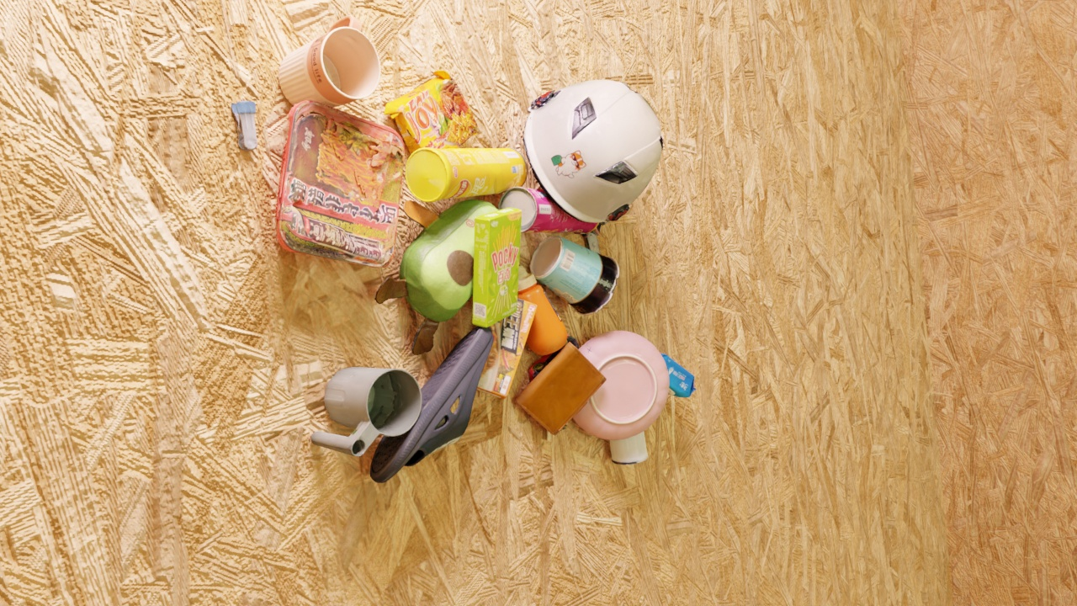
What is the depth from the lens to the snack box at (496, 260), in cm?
109.0
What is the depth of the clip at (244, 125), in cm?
91.3
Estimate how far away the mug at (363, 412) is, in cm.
97.3
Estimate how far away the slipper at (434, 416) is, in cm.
105.8
